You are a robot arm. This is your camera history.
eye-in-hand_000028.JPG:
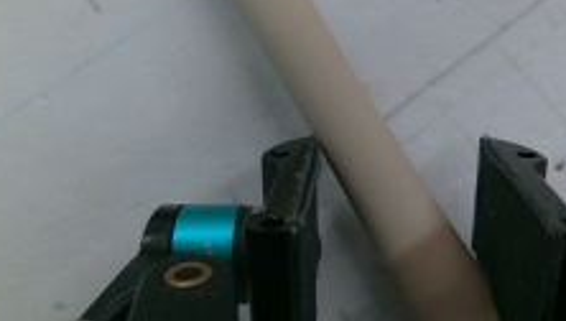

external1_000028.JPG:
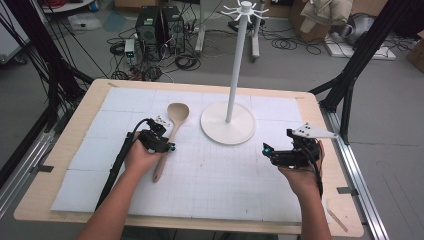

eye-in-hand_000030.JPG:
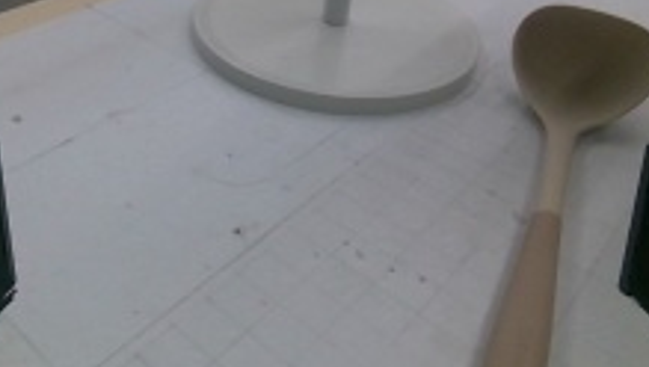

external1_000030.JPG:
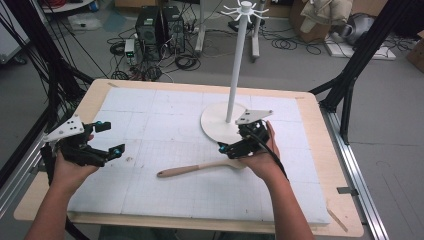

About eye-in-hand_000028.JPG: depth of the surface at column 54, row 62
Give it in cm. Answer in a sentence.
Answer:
The camera sees the surface at column 54, row 62 at a depth of 12.9 centimetres.
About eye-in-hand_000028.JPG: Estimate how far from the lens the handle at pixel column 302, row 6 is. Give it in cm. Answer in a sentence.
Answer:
The distance between the lens and the handle at pixel column 302, row 6 is 12.3 centimetres.
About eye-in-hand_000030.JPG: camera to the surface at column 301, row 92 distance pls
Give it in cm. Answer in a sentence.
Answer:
The camera is separated from the surface at column 301, row 92 by 39.6 centimetres.
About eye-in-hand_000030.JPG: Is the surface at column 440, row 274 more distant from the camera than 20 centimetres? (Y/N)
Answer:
Y
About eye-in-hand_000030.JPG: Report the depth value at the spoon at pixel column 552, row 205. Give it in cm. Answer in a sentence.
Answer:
The spoon at pixel column 552, row 205 sits 34.9 centimetres from the camera.
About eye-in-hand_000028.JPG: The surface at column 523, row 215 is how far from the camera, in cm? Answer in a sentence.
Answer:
From where the picture was taken, the surface at column 523, row 215 is about 7.4 centimetres away.
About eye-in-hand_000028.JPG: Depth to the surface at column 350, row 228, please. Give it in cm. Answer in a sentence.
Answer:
Measured from the camera, the surface at column 350, row 228 is 11.1 centimetres away.
